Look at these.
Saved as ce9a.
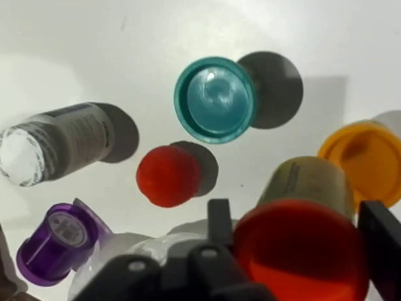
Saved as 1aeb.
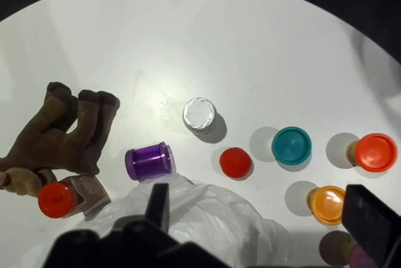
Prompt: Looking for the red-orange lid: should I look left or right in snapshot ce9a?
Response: right

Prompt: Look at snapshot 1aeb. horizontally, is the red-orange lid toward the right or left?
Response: right

